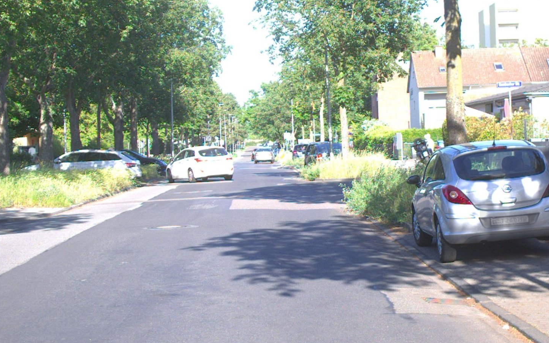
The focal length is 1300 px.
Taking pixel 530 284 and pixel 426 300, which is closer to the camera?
pixel 426 300

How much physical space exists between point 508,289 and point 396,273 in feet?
5.96

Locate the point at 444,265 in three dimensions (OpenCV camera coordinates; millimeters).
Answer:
(2146, 1178, 16309)

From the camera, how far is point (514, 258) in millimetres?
16522

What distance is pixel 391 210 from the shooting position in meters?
22.7

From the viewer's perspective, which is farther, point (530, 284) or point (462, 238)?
point (462, 238)

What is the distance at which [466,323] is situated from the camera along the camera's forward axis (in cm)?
1121

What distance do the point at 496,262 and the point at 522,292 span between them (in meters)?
3.03

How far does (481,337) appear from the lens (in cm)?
1027

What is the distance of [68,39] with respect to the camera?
140 ft

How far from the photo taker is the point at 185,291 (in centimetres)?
1334

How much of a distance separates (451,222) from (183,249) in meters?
4.25

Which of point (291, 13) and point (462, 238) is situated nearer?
point (462, 238)

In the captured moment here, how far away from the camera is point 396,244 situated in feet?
64.6

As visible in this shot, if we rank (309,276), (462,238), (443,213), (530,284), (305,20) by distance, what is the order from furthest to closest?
(305,20)
(443,213)
(462,238)
(309,276)
(530,284)

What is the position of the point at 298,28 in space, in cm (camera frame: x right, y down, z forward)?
(98, -582, 5295)

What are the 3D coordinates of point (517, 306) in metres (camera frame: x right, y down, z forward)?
(2.34, 1.29, 12.47)

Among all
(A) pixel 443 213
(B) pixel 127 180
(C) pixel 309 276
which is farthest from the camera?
(B) pixel 127 180

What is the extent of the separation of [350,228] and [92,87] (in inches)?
1271

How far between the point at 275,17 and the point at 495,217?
3491cm

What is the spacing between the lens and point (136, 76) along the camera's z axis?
60472 mm

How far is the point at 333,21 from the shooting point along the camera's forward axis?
161 feet

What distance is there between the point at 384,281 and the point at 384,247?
4.73 m
